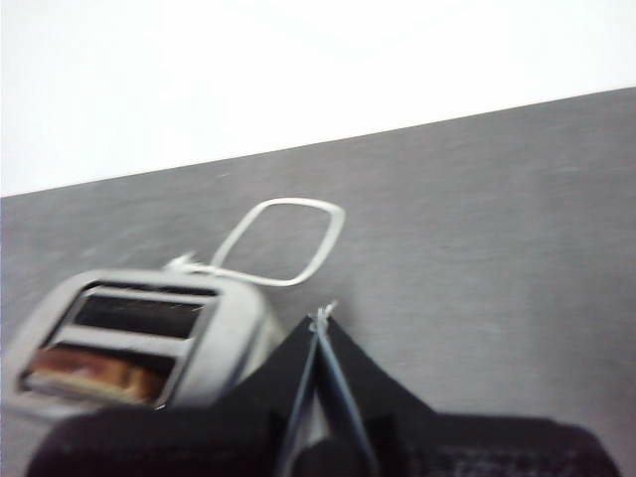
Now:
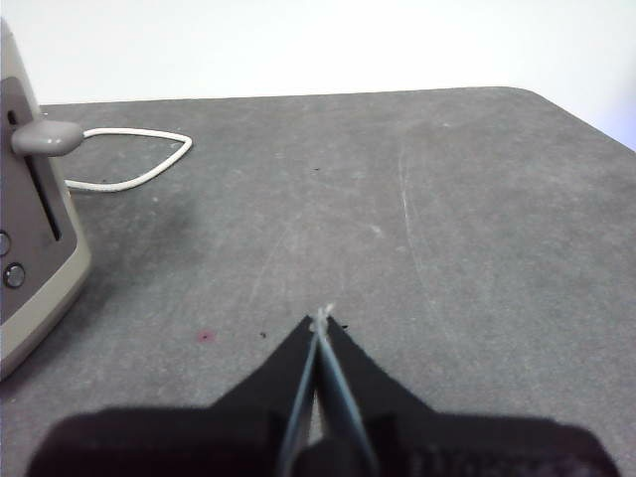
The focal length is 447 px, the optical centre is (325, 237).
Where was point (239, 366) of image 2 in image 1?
hidden
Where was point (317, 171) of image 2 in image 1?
[451, 250]
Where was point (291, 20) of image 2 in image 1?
[418, 67]
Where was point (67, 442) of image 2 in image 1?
on the gripper
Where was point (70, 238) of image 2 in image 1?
hidden
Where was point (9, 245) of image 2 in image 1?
hidden
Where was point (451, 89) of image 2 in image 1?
[584, 98]
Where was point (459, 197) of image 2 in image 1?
[577, 287]
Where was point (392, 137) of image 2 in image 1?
[517, 194]
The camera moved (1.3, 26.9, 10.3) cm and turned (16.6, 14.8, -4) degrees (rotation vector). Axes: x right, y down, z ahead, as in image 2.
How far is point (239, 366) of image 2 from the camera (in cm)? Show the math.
In image 1: hidden, so can't triangulate
Estimated depth ≈ 26.6 cm
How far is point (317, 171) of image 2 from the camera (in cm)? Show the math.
In image 1: (451, 250)
Lens distortion: small
With the camera's turn undone = (451, 250) rotated by (-16.6, -14.8, 4) degrees = (329, 387)
Disparity in y = 387 - 171 = 216 px
Pixels from centre = 387 - 237 = 150 px
Depth = (focal length × move down - pixels from centre × move ahead) / disparity = (447 × 26.9 - 150 × 10.3) / 216 = (12024.3 - 1545) / 216 = 10479.3 / 216 = 48.5 cm
